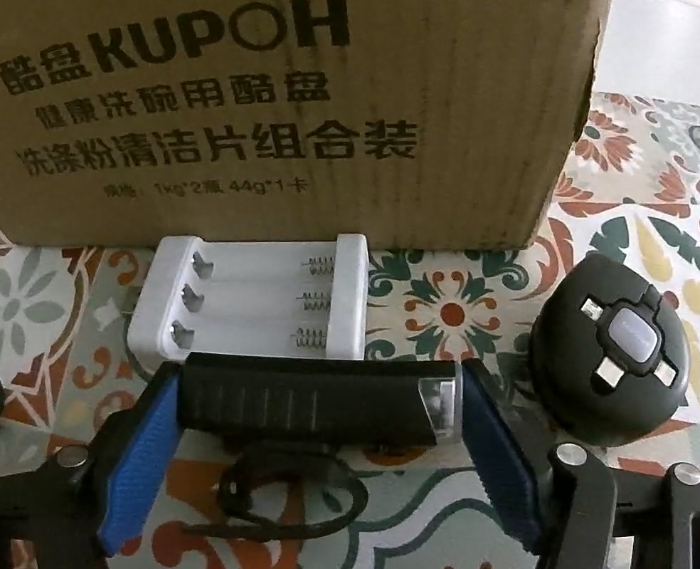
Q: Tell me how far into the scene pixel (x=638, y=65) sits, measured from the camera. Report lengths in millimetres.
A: 234mm
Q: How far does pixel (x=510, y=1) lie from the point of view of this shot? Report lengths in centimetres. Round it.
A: 7cm
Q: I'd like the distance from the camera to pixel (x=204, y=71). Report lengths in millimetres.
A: 92mm
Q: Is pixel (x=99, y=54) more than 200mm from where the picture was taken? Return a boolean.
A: false
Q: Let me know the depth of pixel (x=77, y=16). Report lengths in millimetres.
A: 75mm
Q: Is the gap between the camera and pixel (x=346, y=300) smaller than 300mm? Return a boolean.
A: true
